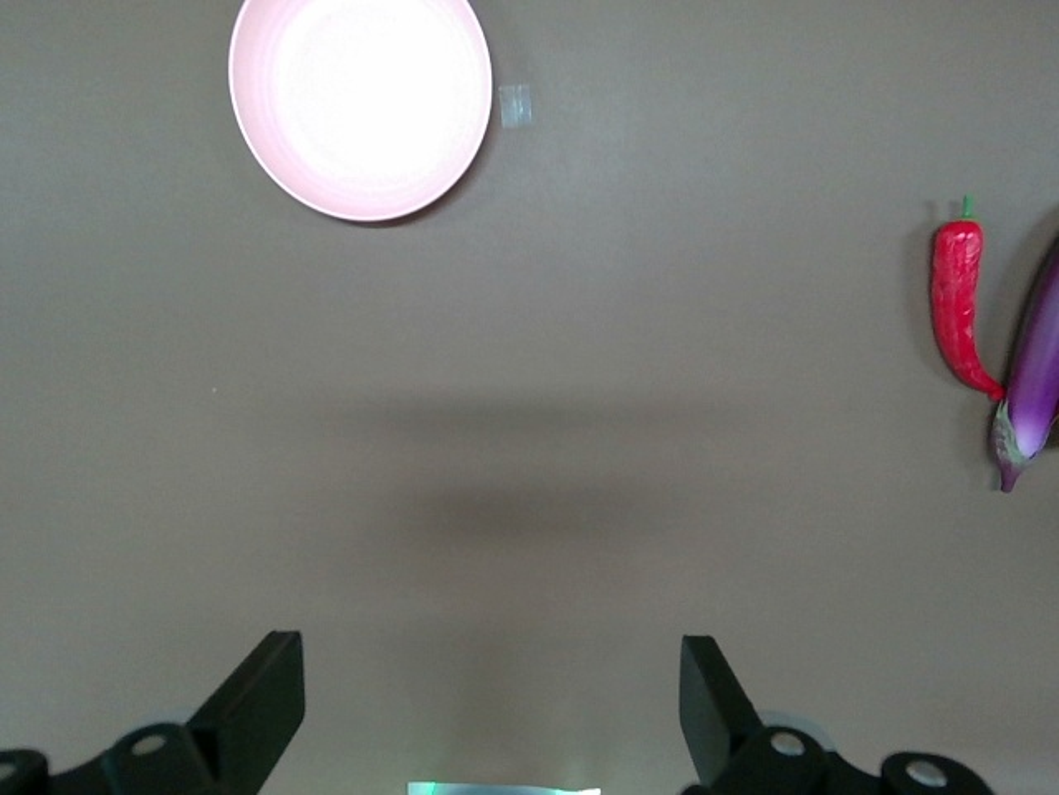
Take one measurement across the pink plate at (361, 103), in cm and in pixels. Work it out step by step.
True size ≈ 19.2 cm
Edge pixels: (234, 110), (490, 110)
Size in the image = 490 - 234 = 256 px
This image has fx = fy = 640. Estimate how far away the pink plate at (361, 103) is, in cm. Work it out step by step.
Distance = focal length × true size / size in the image = 640 × 19.2 / 256 = 48.0 cm
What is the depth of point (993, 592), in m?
0.589
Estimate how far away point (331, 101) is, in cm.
49.6
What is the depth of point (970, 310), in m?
0.516
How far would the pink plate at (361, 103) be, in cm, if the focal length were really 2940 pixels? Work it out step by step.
Distance = focal length × true size / size in the image = 2940 × 19.2 / 256 = 220.5 cm
